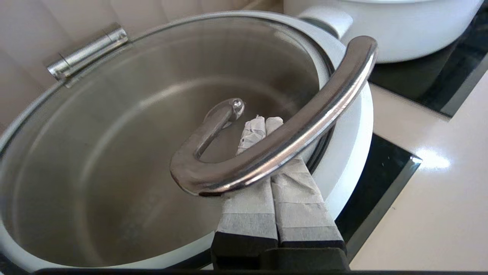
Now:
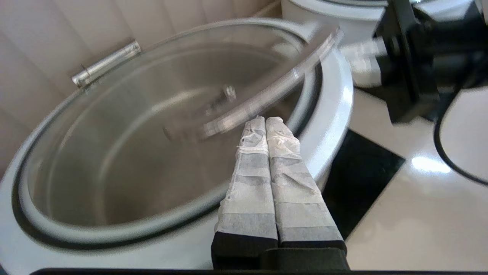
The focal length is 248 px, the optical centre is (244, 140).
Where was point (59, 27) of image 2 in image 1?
[32, 10]
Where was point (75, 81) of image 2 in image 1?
[52, 72]
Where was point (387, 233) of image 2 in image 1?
[403, 240]
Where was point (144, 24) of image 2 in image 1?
[131, 9]
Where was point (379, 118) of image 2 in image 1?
[390, 112]
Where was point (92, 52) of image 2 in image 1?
[73, 40]
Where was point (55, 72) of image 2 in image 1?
[31, 62]
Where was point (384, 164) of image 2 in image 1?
[397, 163]
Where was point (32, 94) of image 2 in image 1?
[5, 86]
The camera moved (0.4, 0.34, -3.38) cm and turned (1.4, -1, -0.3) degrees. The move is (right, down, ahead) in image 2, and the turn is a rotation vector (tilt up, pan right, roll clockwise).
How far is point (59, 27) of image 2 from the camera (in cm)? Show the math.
In image 1: (32, 10)
Lens distortion: small
Without the rotation = (32, 10) rotated by (-1.4, 1, 0.3) degrees = (43, 18)
Parallax in x = 43 - 59 = -16 px
Pixels from centre = 43 - 244 = -201 px
Depth = (focal length · move right - pixels from centre · move ahead) / parallax = (248 · 0.4 - (-201) · (-3.38)) / (-16) = (99.2 - 679.38) / (-16) = -580.18 / (-16) = 36.3 cm
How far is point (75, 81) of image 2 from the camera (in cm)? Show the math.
In image 1: (52, 72)
Lens distortion: small
Without the rotation = (52, 72) rotated by (-1.4, 1, 0.3) degrees = (60, 78)
Parallax in x = 60 - 75 = -15 px
Pixels from centre = 60 - 244 = -184 px
Depth = (focal length · move right - pixels from centre · move ahead) / parallax = (248 · 0.4 - (-184) · (-3.38)) / (-15) = (99.2 - 621.92) / (-15) = -522.72 / (-15) = 34.8 cm
